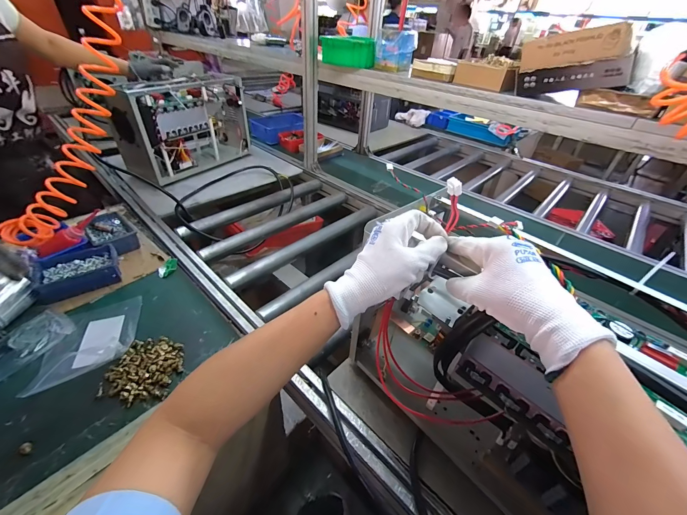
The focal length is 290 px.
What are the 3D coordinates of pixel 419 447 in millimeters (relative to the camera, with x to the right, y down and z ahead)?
(118, 295, 458)

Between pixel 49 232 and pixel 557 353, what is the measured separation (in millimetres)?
970

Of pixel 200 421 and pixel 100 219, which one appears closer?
pixel 200 421

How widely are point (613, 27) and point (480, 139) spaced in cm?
126.6

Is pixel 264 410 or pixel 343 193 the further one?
pixel 343 193

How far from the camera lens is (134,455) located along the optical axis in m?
0.25

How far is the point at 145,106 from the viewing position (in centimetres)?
96.6

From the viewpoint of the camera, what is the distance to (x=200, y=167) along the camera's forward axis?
120.9 centimetres

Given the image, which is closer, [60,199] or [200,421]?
[200,421]

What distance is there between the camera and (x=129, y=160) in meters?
1.08

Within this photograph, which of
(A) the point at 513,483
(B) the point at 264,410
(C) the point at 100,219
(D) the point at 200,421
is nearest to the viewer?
(D) the point at 200,421

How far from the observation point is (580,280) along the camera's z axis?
2.511 ft

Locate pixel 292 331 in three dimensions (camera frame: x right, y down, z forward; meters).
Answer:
(-0.049, 0.072, 0.288)

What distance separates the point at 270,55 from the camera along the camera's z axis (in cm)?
147.9

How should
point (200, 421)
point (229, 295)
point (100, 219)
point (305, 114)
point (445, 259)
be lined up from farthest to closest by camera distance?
point (305, 114) > point (100, 219) > point (229, 295) > point (445, 259) > point (200, 421)

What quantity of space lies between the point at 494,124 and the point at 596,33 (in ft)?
3.98

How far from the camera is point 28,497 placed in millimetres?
383

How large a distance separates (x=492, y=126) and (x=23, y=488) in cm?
210.0

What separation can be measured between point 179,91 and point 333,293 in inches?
45.85

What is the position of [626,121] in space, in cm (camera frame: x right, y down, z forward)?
(55.5, -26.8, 57.8)

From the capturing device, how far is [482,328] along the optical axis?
0.32 m

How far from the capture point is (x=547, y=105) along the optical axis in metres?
0.66

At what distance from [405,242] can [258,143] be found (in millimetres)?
1278
